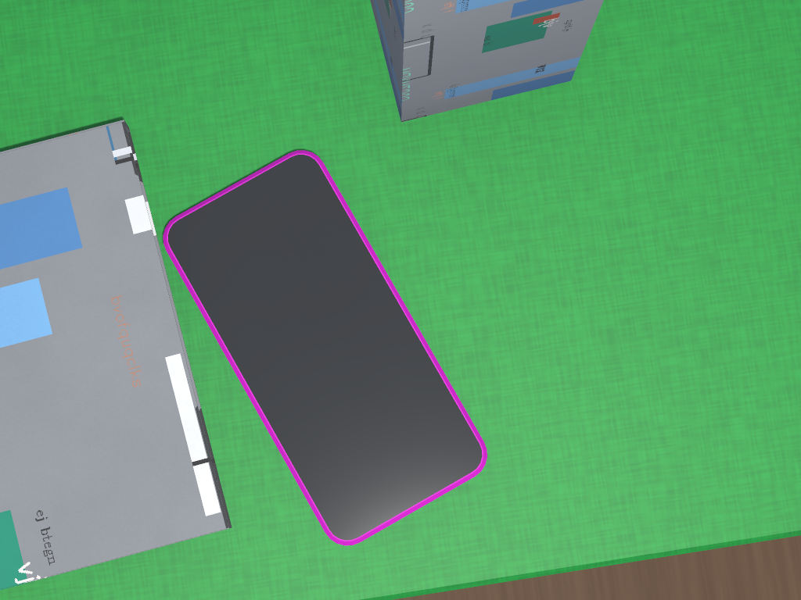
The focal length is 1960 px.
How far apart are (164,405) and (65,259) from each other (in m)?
0.067

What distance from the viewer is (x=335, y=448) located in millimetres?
739

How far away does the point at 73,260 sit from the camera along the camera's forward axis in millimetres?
740

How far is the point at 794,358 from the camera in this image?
2.469ft

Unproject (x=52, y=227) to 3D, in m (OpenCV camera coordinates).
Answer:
(-0.132, -0.027, 0.741)

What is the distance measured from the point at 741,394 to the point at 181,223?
0.224 m

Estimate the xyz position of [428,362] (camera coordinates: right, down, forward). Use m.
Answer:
(0.011, 0.024, 0.743)

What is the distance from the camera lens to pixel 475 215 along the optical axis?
2.488 ft

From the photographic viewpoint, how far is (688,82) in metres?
0.765

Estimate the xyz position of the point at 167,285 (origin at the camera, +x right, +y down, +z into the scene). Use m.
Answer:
(-0.089, -0.006, 0.753)

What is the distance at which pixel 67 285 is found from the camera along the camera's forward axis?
29.07 inches

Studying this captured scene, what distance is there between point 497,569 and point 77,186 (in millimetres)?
215

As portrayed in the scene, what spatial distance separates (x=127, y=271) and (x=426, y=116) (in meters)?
0.130

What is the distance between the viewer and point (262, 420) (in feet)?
2.434

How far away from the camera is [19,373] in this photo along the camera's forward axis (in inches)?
28.92

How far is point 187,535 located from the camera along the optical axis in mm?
728

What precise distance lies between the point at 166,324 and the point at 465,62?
0.500ft

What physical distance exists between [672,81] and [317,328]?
0.169 meters
